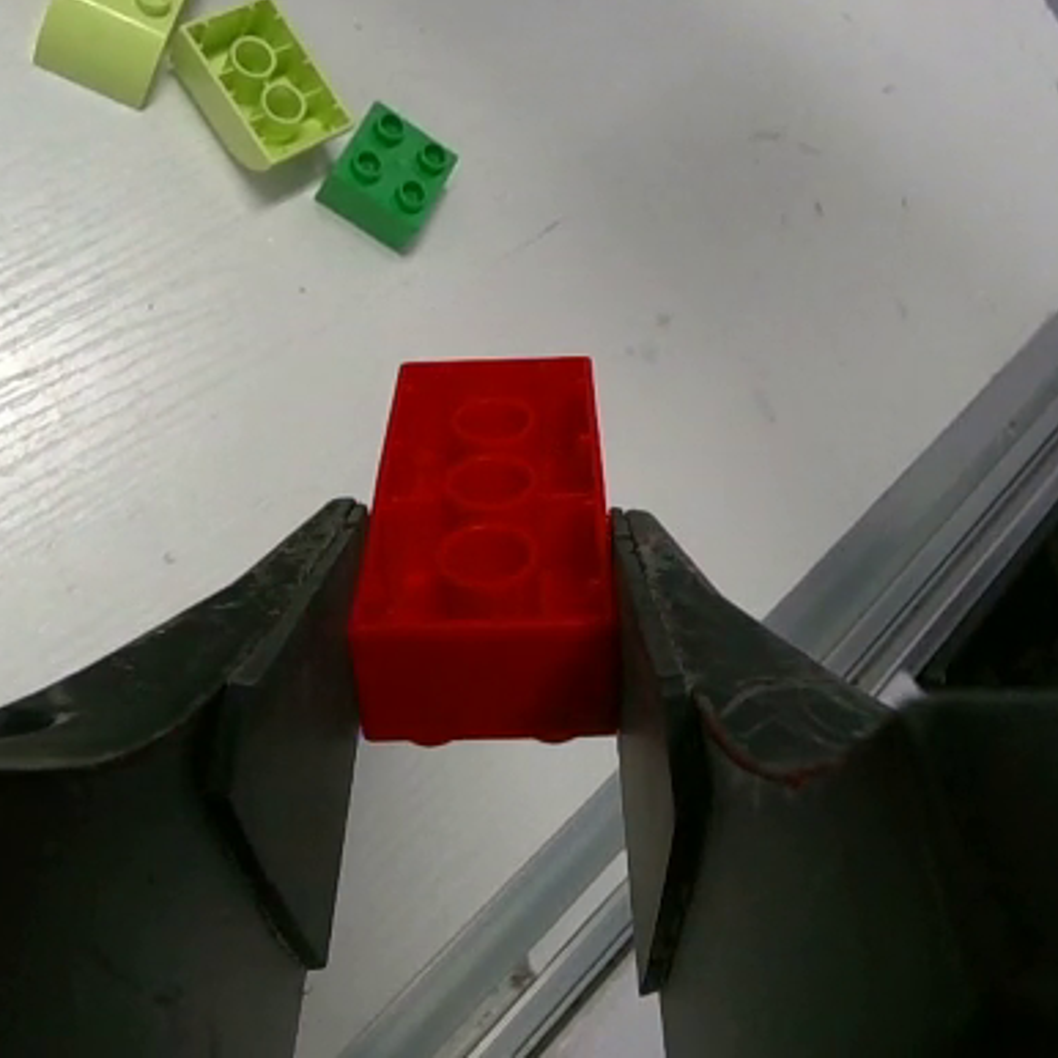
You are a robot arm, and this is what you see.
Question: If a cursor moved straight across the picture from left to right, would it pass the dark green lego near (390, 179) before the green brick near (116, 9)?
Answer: No

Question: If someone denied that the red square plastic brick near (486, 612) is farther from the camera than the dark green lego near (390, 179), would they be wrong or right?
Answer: Right

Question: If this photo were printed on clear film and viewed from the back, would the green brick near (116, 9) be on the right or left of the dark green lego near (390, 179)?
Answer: Right

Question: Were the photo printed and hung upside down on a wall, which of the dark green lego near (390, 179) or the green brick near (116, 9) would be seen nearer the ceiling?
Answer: The dark green lego

